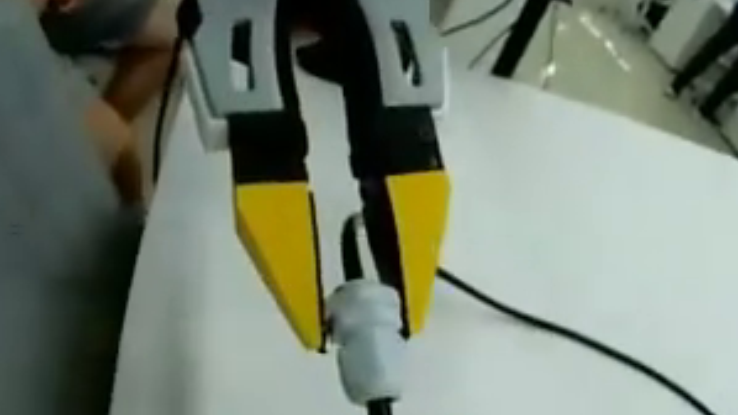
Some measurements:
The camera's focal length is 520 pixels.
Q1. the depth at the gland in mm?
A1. I'd say 129 millimeters.

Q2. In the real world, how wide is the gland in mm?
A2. Somewhere near 18 millimeters.

